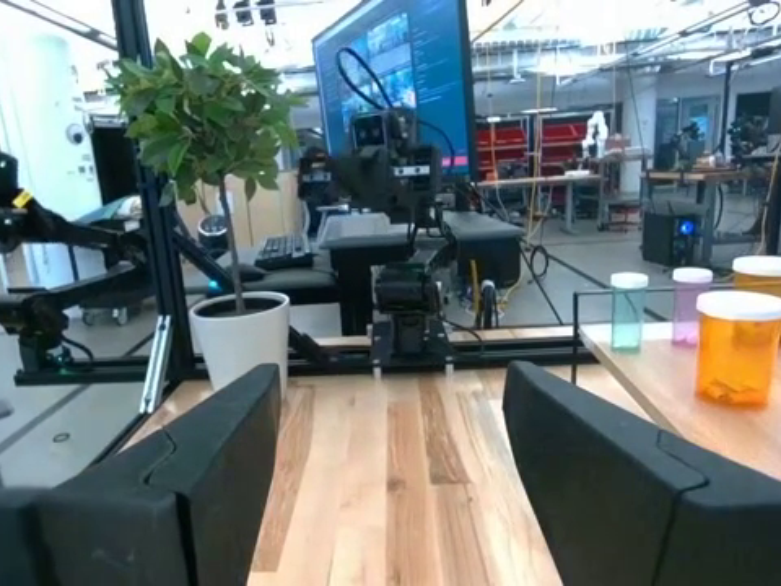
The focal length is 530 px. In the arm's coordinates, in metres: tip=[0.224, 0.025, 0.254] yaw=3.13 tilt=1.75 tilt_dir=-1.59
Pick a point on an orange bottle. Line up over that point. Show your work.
Orange bottle: pixel (739, 345)
Spot straight below the gripper: below the picture
Offset right in the picture ≈ 0.222 m
Offset up in the picture ≈ 0.204 m
Picture right, in the arm's axes = (cos(yaw), sin(yaw)) = (cos(3.13), sin(3.13)) = (-1.000, 0.012)
Picture up, in the arm's axes = (-sin(yaw), cos(yaw)) = (-0.012, -1.000)
Move = offset right × picture right + offset up × picture up = 0.222 × (-1.000, 0.012) + 0.204 × (-0.012, -1.000) = (-0.224, -0.201) m
Goal = tip + move = (0.224, 0.025) + (-0.224, -0.201) = (0.000, -0.176) m
Length of the move = √((-0.224)² + (-0.201)²) = 0.301 m
Lined up before the move (within 0.02 m)? 0.301 ≥ 0.02, so no
